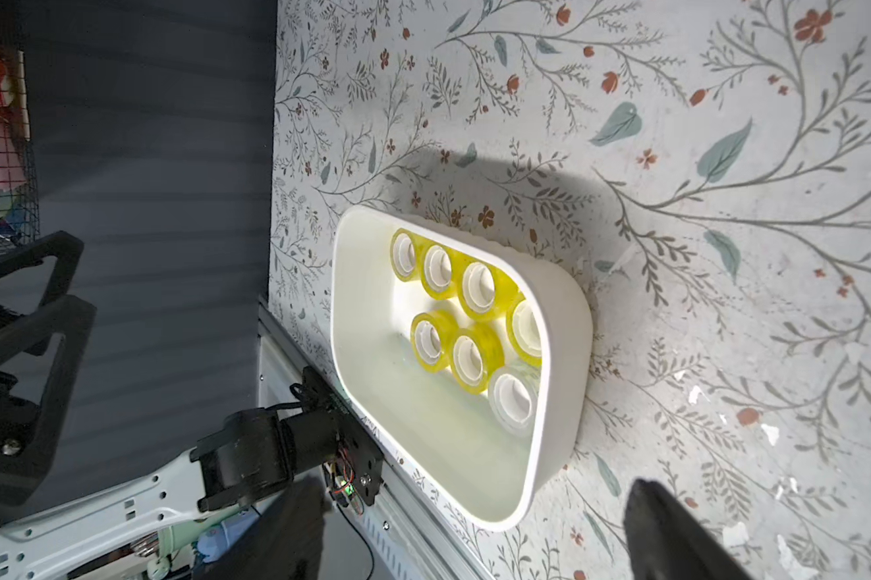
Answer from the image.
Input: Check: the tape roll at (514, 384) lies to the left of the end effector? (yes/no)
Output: no
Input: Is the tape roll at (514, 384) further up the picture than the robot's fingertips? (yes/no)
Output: Yes.
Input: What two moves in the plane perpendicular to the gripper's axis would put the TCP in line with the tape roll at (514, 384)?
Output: Move 0.023 m right and 0.142 m down.
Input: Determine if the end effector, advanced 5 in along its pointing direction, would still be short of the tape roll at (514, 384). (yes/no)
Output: yes
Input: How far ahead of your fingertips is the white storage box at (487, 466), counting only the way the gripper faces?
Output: Estimated 0.168 m.
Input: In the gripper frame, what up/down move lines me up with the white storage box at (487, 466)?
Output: It's 0.197 m down in the gripper's frame.
